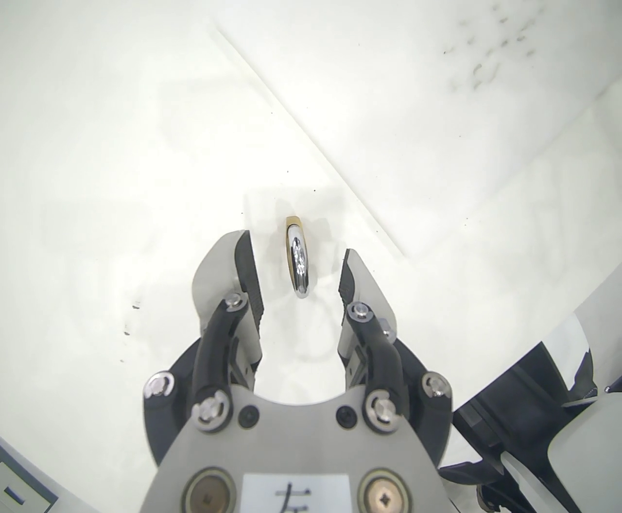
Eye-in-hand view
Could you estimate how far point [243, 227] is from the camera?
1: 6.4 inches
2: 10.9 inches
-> 1
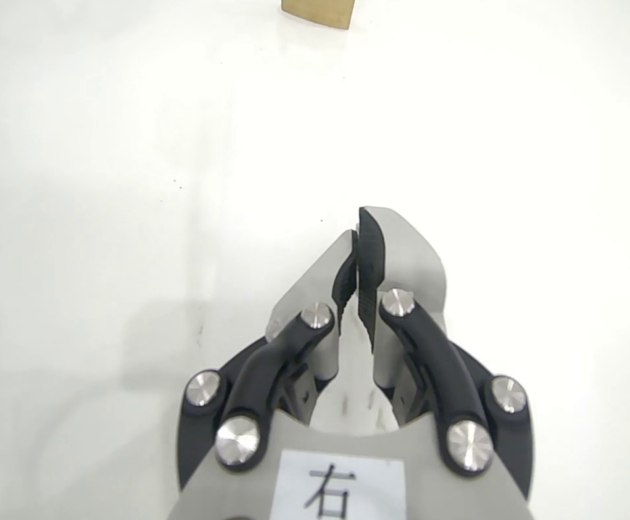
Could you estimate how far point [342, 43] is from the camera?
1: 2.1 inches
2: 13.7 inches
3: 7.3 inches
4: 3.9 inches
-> 3
